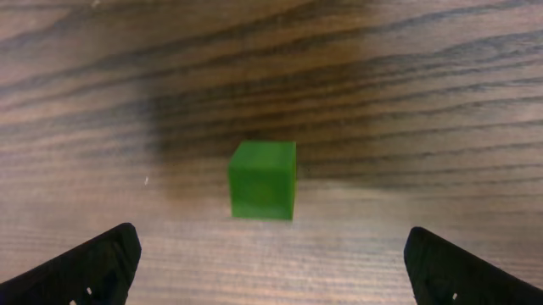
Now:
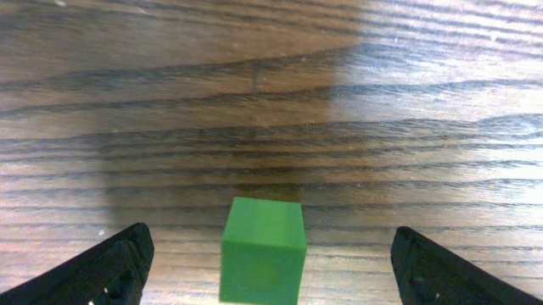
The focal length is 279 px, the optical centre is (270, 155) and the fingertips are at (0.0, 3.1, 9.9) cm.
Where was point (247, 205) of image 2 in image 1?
[250, 146]
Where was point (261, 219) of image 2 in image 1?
[260, 154]
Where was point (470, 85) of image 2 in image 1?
[429, 19]
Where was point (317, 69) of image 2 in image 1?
[292, 24]
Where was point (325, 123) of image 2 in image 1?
[305, 70]
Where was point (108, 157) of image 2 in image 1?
[144, 119]
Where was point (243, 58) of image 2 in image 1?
[231, 25]
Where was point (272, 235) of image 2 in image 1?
[267, 163]
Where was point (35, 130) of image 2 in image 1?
[92, 103]
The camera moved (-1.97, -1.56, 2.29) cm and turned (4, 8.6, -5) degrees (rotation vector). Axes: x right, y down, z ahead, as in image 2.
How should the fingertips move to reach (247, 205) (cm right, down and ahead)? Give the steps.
Match in image 1: (250, 146)
Lens distortion: small
Corrected for the turn = (250, 146) rotated by (-4, -8.6, 5) degrees = (207, 162)
Disparity in y = 162 − 205 = -43 px
Pixels from centre = 162 − 155 = 7 px
Depth = (focal length × move down − pixels from centre × move ahead) / disparity = (279 × (-1.56) − 7 × 2.29) / (-43) = (-435.24 − 16.03) / (-43) = -451.27 / (-43) = 10.5 cm
Right of the camera = (x − centre x) × depth / focal length = (247 − 270) × 10.5 / 279 = -0.9 cm
Down from the camera = (y − centre y) × depth / focal length = (205 − 155) × 10.5 / 279 = 1.9 cm
Offset = (right, down, depth) − fingertips = (-0.9, 1.9, 10.5) − (0.0, 3.1, 9.9) = (-0.9, -1.2, 0.6) cm
Between the fingers? maybe
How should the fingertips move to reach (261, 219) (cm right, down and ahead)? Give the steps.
Match in image 1: (260, 154)
Lens distortion: small
Corrected for the turn = (260, 154) rotated by (-4, -8.6, 5) degrees = (217, 171)
Disparity in y = 171 − 219 = -48 px
Pixels from centre = 171 − 155 = 16 px
Depth = (focal length × move down − pixels from centre × move ahead) / disparity = (279 × (-1.56) − 16 × 2.29) / (-48) = (-435.24 − 36.64) / (-48) = -471.88 / (-48) = 9.8 cm
Right of the camera = (x − centre x) × depth / focal length = (261 − 270) × 9.8 / 279 = -0.3 cm
Down from the camera = (y − centre y) × depth / focal length = (219 − 155) × 9.8 / 279 = 2.2 cm
Offset = (right, down, depth) − fingertips = (-0.3, 2.2, 9.8) − (0.0, 3.1, 9.9) = (-0.3, -0.9, -0.1) cm
Between the fingers? yes
